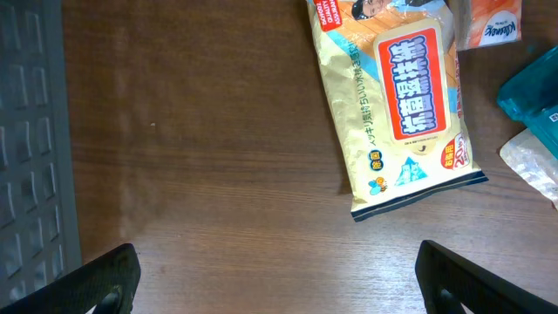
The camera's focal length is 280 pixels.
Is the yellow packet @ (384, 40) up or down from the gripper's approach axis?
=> up
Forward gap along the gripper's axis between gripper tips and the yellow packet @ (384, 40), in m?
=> roughly 0.18 meters
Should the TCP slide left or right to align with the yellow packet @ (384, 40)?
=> right
